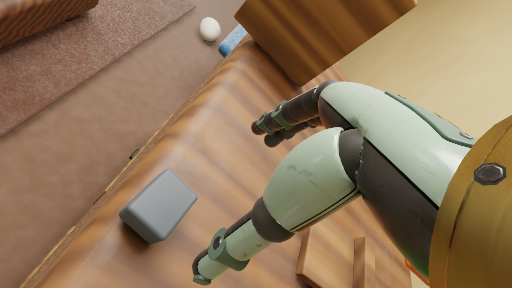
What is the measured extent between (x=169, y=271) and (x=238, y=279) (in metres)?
0.074

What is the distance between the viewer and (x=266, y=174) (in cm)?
34.3

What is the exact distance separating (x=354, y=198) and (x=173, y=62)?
1.531 metres

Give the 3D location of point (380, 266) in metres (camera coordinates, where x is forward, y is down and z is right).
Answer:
(0.438, 0.212, 0.216)

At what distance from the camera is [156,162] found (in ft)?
0.843

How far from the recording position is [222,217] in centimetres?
27.3

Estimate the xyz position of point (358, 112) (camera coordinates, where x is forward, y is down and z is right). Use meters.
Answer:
(0.081, -0.010, 0.033)

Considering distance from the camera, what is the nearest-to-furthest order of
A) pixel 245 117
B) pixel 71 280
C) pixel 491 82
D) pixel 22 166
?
pixel 71 280 < pixel 245 117 < pixel 22 166 < pixel 491 82

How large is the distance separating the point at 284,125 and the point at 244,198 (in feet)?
0.562

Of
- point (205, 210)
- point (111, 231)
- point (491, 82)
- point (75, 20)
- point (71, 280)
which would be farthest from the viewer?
point (75, 20)

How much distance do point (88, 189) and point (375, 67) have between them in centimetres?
181.6

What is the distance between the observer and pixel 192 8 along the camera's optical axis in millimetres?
1706

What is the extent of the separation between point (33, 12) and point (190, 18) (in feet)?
3.213

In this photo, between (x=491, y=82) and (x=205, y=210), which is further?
(x=491, y=82)

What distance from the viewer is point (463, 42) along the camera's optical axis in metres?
1.259

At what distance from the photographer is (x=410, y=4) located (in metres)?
0.352

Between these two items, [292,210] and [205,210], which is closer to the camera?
[292,210]

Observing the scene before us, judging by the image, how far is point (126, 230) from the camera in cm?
21.1

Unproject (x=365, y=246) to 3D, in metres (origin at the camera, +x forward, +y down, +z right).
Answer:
(0.370, 0.150, 0.160)

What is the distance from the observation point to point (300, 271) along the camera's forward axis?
30.2cm

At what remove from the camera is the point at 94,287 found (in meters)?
0.183

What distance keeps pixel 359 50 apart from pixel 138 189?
7.704 ft
